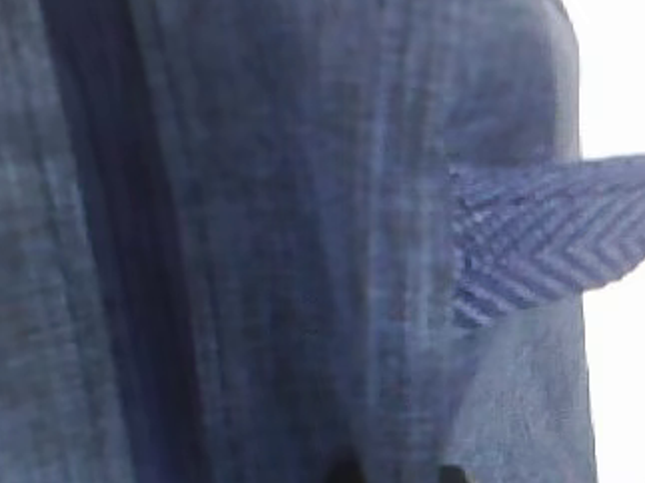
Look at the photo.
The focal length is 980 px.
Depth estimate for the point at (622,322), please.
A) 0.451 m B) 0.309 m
B
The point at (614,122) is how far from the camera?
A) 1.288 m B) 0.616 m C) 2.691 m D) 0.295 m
D
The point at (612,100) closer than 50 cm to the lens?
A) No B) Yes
B
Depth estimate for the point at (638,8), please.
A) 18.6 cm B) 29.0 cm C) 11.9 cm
B
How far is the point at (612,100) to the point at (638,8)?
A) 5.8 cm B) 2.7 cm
B
